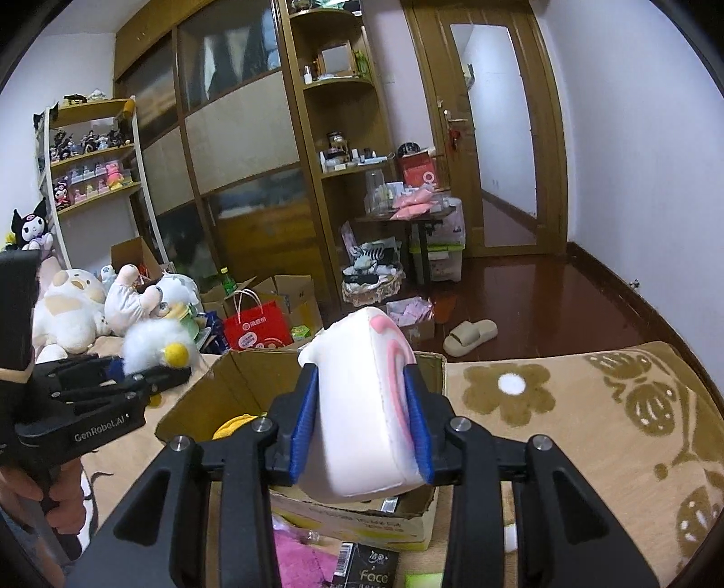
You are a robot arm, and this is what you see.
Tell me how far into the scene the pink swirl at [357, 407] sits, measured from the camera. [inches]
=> 3.7 in.
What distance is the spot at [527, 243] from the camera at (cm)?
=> 168.3 cm.
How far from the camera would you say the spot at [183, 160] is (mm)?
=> 1198 mm.
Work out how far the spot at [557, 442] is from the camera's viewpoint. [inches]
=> 8.1 in.
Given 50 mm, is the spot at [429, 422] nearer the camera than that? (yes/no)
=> No.
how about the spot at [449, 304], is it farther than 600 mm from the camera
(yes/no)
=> Yes.
